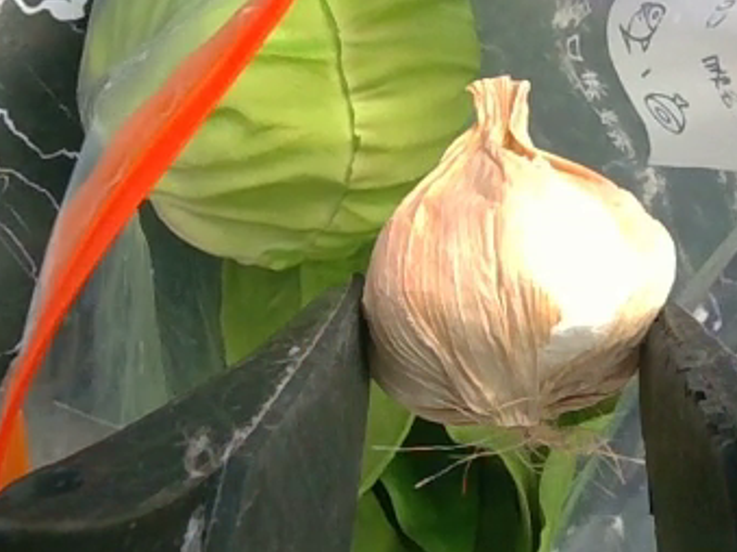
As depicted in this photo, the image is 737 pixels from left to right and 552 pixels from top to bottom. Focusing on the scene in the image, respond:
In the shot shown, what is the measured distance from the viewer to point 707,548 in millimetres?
90

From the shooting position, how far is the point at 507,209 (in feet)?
0.413

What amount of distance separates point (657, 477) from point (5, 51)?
267mm

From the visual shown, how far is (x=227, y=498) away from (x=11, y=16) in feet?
0.913

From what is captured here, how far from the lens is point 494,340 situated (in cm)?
12.4

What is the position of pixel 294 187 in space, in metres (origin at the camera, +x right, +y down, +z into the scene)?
(-0.014, -0.018, 0.194)

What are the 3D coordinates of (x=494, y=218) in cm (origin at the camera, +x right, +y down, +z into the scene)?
(1.7, -0.8, 12.6)

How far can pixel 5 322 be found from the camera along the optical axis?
321mm

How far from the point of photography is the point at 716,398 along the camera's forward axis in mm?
94

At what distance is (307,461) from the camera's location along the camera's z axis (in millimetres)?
106

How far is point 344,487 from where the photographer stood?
12.7 cm

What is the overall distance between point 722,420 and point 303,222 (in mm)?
120

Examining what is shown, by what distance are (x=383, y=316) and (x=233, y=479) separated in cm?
5.1

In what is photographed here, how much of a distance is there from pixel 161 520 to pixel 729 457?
0.047 meters

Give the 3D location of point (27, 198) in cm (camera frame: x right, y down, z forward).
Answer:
(-10.9, -2.6, 32.2)

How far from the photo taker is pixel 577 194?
0.128 metres

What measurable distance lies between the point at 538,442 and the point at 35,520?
7.9cm

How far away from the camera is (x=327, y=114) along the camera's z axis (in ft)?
0.621
